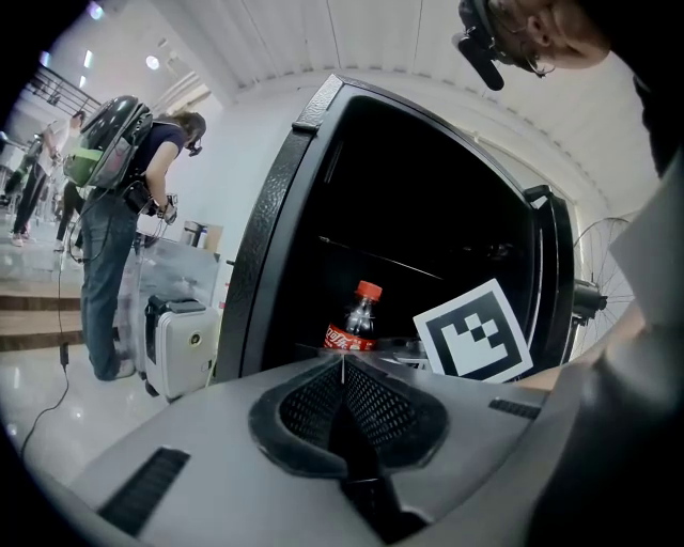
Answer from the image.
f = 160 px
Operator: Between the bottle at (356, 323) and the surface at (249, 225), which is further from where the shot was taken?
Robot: bottle at (356, 323)
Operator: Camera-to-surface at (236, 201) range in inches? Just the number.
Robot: 40.4
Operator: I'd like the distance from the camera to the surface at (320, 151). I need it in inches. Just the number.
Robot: 4.1
